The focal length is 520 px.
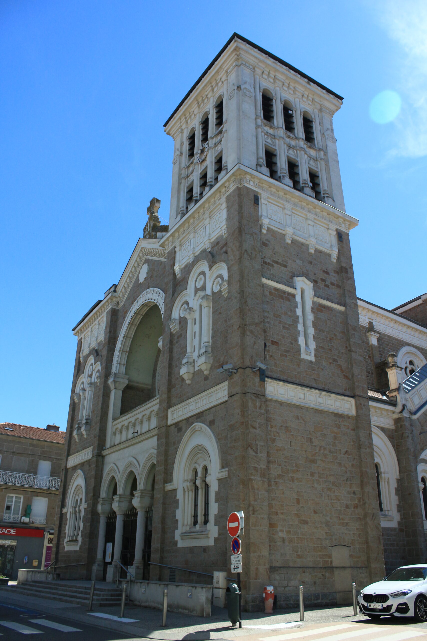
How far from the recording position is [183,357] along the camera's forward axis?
770 inches

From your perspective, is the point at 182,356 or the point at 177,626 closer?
the point at 177,626

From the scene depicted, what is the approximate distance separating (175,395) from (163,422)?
3.52 ft

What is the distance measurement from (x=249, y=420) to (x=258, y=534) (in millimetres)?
3027

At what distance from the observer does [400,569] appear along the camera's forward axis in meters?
12.8

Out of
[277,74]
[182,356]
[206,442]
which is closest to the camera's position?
[206,442]

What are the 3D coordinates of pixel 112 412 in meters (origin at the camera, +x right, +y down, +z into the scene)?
(-5.04, 4.56, 26.11)

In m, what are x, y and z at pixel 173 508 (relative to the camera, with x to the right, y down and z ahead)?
(-1.36, 6.34, 17.73)

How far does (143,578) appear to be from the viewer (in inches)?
780

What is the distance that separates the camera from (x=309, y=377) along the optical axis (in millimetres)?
17516

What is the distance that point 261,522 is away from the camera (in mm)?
14125

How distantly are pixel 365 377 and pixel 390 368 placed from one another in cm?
422

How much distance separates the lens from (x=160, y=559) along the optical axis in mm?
17531

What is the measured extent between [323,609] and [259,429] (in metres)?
5.12

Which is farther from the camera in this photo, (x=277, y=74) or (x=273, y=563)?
(x=277, y=74)

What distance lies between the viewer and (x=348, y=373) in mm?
18812

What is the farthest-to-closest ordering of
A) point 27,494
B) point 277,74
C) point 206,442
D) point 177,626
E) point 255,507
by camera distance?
point 27,494
point 277,74
point 206,442
point 255,507
point 177,626

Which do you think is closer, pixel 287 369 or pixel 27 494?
pixel 287 369

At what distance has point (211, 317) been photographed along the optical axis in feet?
61.0

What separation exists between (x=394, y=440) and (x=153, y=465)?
9.79 meters

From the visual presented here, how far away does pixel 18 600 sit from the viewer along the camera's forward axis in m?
18.2

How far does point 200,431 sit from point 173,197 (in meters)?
11.9

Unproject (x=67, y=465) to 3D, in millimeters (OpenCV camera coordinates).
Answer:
(-8175, 8112, 29422)
